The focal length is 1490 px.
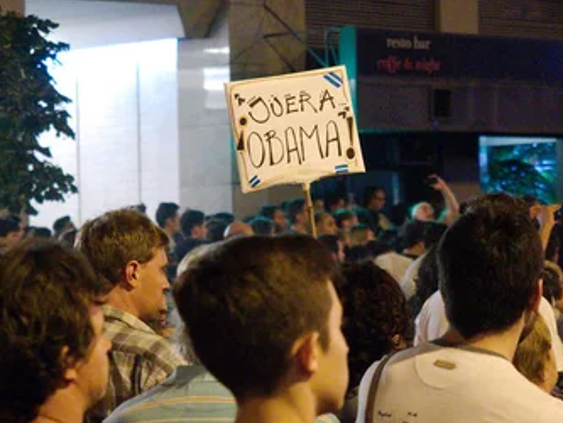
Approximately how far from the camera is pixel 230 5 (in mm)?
20770

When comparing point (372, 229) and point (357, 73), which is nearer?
point (372, 229)

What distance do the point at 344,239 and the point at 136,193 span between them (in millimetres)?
9778

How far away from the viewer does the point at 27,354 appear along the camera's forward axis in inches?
119

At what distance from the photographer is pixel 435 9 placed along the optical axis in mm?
23667

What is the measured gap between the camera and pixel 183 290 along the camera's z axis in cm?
280

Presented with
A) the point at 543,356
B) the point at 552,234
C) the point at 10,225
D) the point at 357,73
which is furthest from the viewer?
the point at 357,73

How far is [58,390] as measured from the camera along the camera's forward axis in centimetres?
307

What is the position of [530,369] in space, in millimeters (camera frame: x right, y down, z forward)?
(794, 505, 4734)

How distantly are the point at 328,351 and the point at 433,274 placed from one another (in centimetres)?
446

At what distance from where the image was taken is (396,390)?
12.6 ft

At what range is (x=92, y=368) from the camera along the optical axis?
3.12m

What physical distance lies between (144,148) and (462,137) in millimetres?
5187

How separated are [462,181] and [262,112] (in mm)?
16325

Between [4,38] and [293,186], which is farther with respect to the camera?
[293,186]

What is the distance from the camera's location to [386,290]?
5145mm

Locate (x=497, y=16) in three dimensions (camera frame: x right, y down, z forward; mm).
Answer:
(3541, -3193, 24378)

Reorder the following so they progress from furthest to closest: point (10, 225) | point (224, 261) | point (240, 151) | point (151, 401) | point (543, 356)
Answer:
point (10, 225), point (240, 151), point (543, 356), point (151, 401), point (224, 261)

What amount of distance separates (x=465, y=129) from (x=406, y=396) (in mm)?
17561

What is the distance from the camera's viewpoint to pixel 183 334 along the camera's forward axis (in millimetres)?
3345

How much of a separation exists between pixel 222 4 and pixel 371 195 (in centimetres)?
413

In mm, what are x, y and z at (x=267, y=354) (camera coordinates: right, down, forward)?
(-25, 260, 2696)

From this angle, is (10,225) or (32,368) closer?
(32,368)
